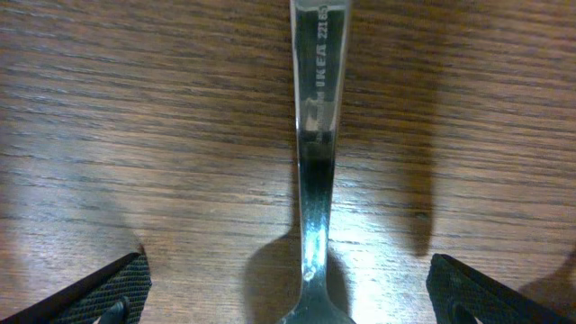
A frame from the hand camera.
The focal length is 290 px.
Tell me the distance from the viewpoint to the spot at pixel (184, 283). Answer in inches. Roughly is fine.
4 in
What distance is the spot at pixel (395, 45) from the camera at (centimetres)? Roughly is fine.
7 cm
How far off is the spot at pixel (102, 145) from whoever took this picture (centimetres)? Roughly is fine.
8 cm
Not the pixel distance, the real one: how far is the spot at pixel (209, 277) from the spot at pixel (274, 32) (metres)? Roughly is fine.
0.08 m
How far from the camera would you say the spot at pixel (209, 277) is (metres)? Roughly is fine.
0.10 m
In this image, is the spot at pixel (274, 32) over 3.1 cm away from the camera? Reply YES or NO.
YES
